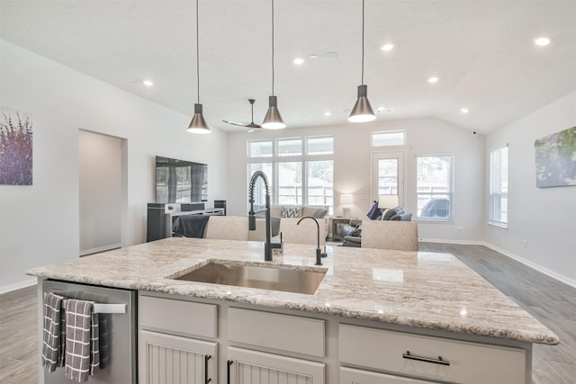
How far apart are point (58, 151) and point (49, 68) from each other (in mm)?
1135

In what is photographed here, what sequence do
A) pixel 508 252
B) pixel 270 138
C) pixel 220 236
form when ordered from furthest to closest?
1. pixel 270 138
2. pixel 508 252
3. pixel 220 236

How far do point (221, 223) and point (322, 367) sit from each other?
1.76m

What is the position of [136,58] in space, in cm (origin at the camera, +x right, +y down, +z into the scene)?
(-207, -183, 367)

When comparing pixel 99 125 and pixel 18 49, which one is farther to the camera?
pixel 99 125

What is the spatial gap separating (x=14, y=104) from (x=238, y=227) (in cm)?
340

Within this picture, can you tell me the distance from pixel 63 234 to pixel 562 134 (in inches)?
286

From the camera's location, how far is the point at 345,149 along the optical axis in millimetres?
7328

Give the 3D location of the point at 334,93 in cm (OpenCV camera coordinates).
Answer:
(86, -183, 498)

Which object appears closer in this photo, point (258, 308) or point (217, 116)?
point (258, 308)

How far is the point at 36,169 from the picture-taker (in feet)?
11.8

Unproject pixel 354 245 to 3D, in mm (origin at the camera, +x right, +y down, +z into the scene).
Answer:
(946, 772, 3846)

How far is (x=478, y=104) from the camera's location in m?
4.98

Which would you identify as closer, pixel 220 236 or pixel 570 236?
pixel 220 236

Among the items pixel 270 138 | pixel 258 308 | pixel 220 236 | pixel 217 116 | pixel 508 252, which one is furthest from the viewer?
pixel 270 138

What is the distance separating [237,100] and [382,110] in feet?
10.5

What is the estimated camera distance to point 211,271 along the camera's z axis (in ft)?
5.55

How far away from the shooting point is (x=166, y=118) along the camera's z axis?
5.86 metres

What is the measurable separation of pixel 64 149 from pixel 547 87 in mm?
6906

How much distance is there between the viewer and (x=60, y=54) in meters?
3.58

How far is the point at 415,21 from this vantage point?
284 cm

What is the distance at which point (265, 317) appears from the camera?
107 centimetres

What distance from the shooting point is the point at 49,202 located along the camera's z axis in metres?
3.76
